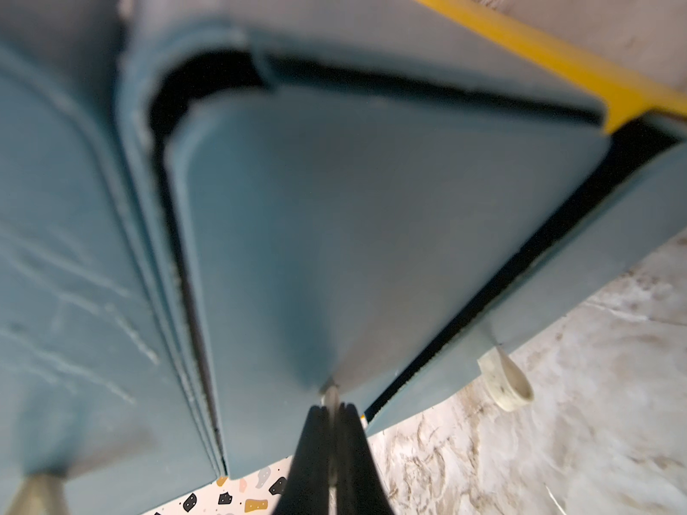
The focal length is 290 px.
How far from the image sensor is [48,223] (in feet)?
0.10

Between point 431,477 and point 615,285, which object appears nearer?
point 615,285

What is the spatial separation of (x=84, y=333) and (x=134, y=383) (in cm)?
1.7

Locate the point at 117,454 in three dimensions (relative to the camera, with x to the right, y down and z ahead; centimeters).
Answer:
(-5.8, 4.7, 7.2)

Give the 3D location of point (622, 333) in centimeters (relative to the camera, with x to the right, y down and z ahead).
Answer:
(11.0, 2.8, 11.9)

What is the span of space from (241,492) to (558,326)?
76.2 centimetres

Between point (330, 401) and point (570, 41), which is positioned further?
point (570, 41)

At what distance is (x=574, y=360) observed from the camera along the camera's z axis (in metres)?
0.14

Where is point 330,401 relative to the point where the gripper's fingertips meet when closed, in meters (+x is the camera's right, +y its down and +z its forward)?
(-0.002, -0.008, -0.004)

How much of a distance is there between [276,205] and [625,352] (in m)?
0.15

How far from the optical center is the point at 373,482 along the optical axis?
2.53 inches

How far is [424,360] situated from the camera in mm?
108

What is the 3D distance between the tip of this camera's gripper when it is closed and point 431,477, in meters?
0.20

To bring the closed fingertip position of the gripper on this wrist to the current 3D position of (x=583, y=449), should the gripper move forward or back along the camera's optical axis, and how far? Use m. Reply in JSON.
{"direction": "forward", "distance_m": 0.041}

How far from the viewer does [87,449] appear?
0.06 meters

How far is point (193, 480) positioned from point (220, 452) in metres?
0.03

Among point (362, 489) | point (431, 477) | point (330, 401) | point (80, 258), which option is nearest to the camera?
point (80, 258)

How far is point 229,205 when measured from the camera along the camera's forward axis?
1.39 inches

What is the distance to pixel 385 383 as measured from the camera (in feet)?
0.38

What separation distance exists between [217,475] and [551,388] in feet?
0.54

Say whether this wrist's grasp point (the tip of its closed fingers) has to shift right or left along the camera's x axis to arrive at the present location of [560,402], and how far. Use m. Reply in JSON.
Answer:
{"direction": "right", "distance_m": 0.107}

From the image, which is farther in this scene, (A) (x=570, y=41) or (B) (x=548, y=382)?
(B) (x=548, y=382)

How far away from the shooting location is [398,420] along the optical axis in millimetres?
177

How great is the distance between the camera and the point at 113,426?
61mm

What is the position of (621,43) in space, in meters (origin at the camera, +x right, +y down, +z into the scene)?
(0.100, -0.072, 0.108)

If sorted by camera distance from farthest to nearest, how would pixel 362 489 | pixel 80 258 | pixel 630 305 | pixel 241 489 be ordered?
pixel 241 489
pixel 630 305
pixel 362 489
pixel 80 258

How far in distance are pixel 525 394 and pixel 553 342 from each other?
0.04 metres
